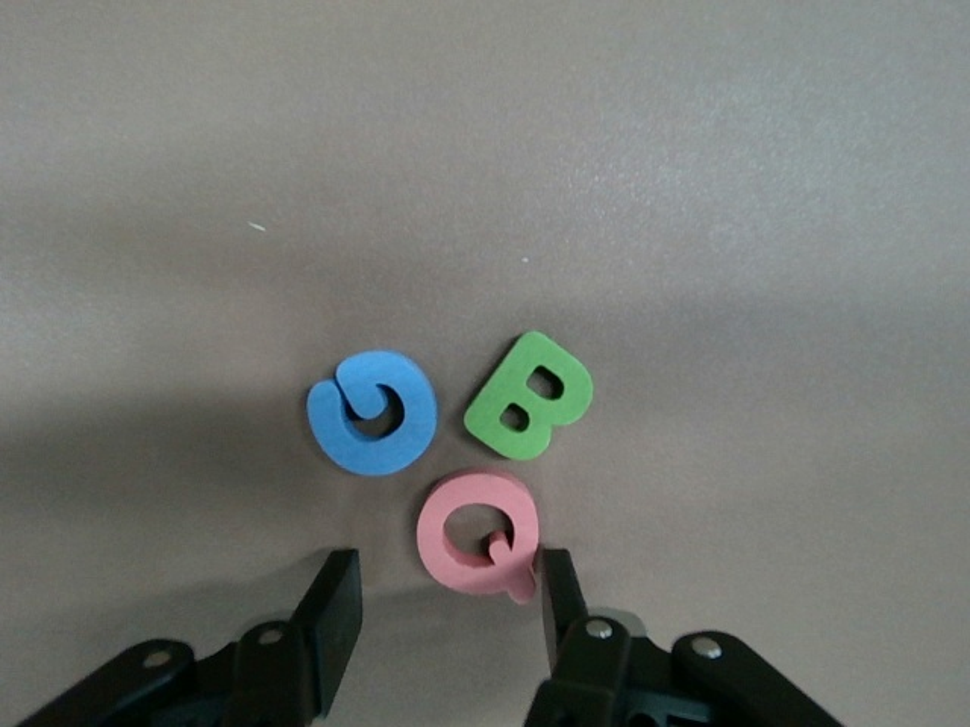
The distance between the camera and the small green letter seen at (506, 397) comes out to 5.9 inches.
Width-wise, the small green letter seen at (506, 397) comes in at 1.2 inches.
